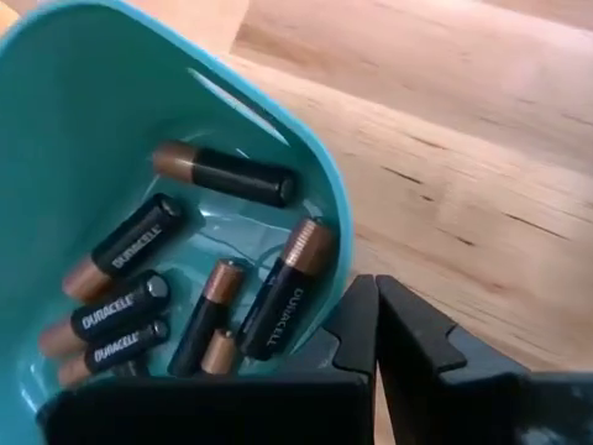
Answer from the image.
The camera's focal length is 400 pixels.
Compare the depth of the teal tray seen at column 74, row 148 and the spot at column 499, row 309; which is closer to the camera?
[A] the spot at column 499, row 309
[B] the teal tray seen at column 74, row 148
[A]
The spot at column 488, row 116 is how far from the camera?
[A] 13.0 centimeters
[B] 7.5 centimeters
[A]
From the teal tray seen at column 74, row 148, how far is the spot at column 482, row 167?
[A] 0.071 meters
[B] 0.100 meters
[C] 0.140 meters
[C]
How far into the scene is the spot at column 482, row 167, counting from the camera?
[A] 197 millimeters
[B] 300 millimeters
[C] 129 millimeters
[C]
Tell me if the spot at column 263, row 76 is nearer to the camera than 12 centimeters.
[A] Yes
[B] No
[B]
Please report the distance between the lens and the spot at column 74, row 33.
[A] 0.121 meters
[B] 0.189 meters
[A]
